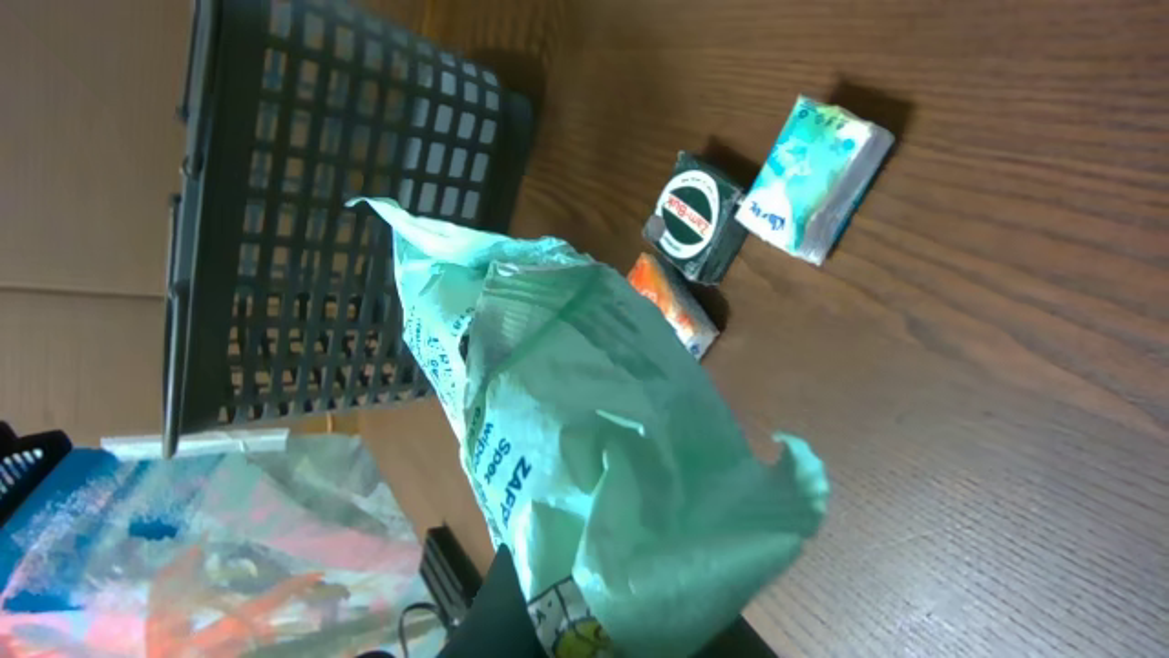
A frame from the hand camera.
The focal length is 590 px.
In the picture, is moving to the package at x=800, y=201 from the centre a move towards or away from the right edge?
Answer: Towards
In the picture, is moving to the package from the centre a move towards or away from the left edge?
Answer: Away from
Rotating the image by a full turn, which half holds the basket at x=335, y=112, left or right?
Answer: Left
